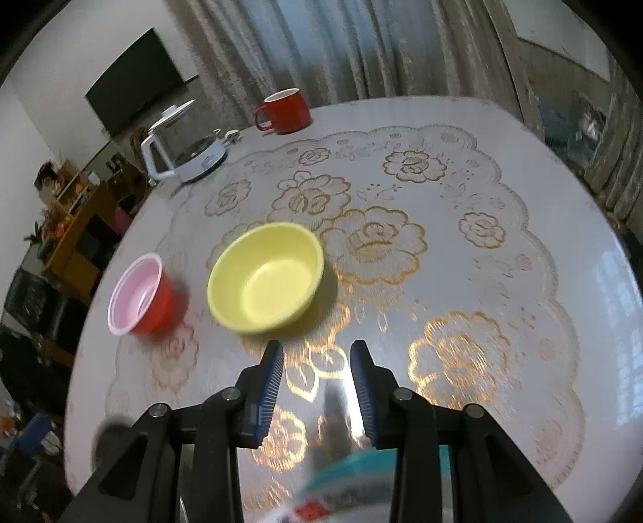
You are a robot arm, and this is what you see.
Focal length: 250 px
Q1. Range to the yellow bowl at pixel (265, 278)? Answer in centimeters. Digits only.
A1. 26.5

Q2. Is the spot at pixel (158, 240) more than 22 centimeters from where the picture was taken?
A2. yes

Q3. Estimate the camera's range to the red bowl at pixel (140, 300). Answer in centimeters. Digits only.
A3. 29.9

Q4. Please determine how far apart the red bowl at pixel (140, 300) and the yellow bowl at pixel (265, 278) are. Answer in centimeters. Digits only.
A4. 21.1

